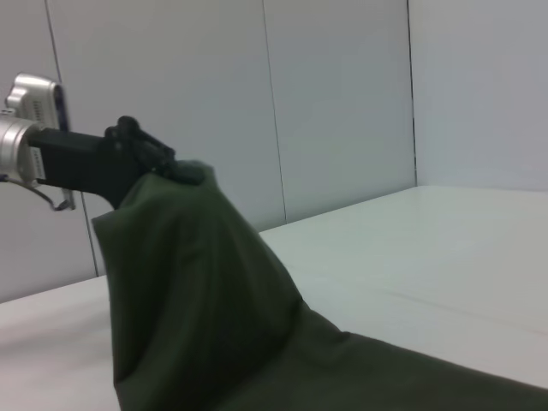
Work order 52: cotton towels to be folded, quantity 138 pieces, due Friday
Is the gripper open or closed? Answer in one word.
Closed
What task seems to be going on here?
Lifting or handling a cloth
How far does the camera sit from the surface at [351, 369]? Use cm.
43.3
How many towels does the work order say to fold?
138 pieces
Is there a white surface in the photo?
Yes, there is.
Checking: how far is the shirt at [198, 300] from my camera right now? Use cm.
42.9
